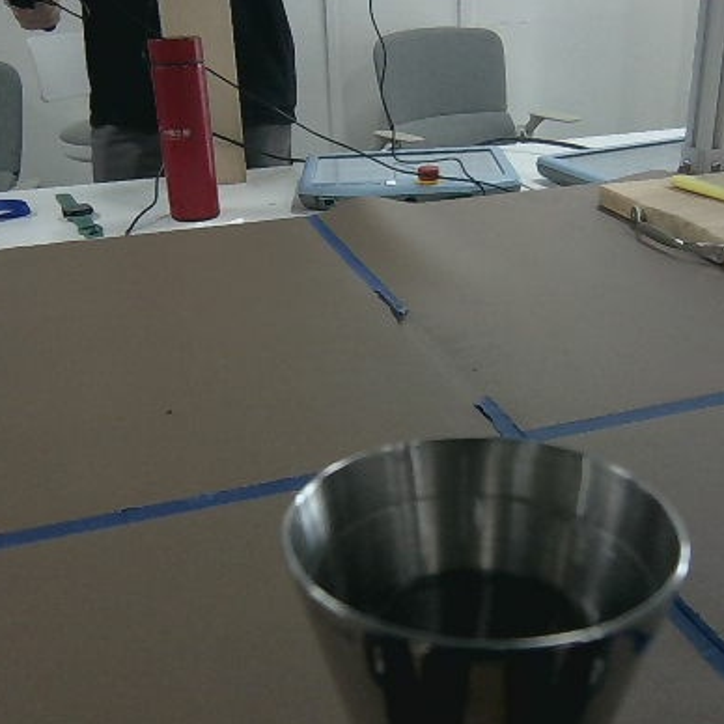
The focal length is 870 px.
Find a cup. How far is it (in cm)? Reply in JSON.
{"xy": [489, 583], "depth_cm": 20.0}
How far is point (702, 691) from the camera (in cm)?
25.1
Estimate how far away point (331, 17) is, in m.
2.53
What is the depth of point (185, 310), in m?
0.54
